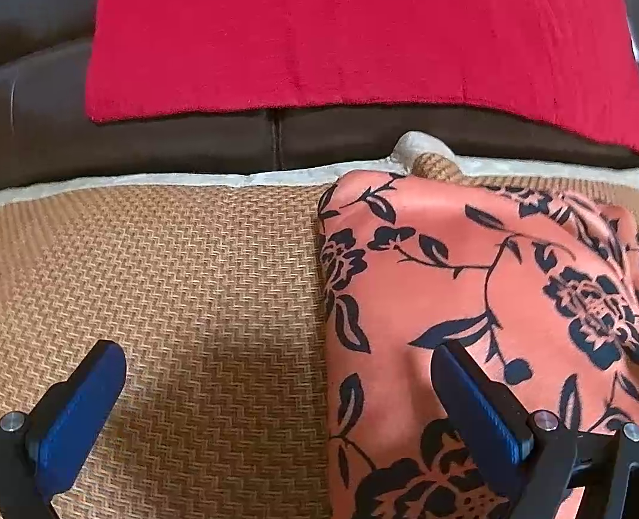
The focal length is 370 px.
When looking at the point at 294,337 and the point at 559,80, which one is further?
the point at 559,80

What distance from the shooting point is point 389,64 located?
375 mm

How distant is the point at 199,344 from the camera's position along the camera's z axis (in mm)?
221

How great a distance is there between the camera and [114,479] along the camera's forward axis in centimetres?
14.9

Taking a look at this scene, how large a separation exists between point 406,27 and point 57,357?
469 millimetres

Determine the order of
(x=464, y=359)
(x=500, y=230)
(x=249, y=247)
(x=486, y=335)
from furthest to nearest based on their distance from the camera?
(x=249, y=247), (x=500, y=230), (x=486, y=335), (x=464, y=359)

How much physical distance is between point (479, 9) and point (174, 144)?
42.4 centimetres

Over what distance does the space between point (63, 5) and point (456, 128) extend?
0.539m

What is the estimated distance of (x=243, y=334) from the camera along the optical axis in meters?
0.230

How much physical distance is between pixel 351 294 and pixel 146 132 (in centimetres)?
32.2

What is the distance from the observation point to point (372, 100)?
38.7 cm

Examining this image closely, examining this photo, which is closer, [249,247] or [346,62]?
[249,247]

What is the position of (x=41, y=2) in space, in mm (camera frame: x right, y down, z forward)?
(-370, -351, 299)

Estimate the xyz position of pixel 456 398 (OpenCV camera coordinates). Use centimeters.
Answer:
(4.3, 4.3, 10.3)

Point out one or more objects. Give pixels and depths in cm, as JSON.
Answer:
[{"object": "dark brown cushion", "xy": [25, 6], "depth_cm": 29.7}, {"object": "woven mat", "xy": [157, 293], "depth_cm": 24.4}, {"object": "flat red cloth", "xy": [337, 6], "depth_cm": 35.0}]

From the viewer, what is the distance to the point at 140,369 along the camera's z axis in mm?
200

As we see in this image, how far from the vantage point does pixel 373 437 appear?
134 mm

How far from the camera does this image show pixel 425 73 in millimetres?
380
